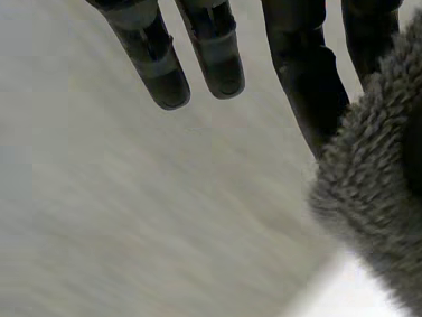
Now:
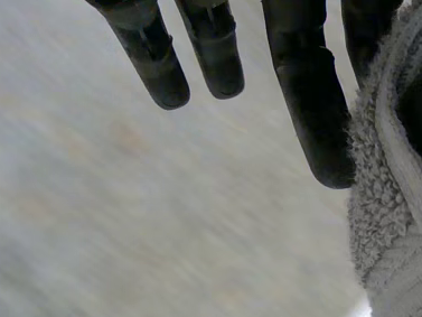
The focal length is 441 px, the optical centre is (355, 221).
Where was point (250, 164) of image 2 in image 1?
[95, 234]
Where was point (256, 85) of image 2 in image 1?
[110, 138]
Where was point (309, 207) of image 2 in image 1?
[171, 286]
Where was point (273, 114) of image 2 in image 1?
[130, 174]
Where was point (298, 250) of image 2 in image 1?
out of view
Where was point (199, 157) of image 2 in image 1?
[24, 225]
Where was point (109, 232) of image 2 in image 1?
out of view
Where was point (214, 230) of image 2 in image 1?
out of view
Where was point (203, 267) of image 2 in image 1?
out of view
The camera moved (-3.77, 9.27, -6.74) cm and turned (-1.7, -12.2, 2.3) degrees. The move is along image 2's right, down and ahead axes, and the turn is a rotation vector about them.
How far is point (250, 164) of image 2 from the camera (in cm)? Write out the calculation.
Same point in image 1: (95, 234)
Lens distortion: small
Corrected for the turn = (95, 234) rotated by (1.7, 12.2, -2.3) degrees = (209, 228)
Disparity in y = 228 - 164 = 64 px
Pixels from centre = 228 - 221 = 7 px
Depth = (focal length · move down - pixels from centre · move ahead) / disparity = (441 · 9.27 - 7 · (-6.74)) / 64 = (4088.07 - (-47.18)) / 64 = 4135.25 / 64 = 64.6 cm
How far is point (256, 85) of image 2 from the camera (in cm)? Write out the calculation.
Same point in image 1: (110, 138)
Lens distortion: small
Corrected for the turn = (110, 138) rotated by (1.7, 12.2, -2.3) degrees = (217, 140)
Disparity in y = 140 - 85 = 55 px
Pixels from centre = 140 - 221 = -81 px
Depth = (focal length · move down - pixels from centre · move ahead) / disparity = (441 · 9.27 - (-81) · (-6.74)) / 55 = (4088.07 - 545.94) / 55 = 3542.13 / 55 = 64.4 cm
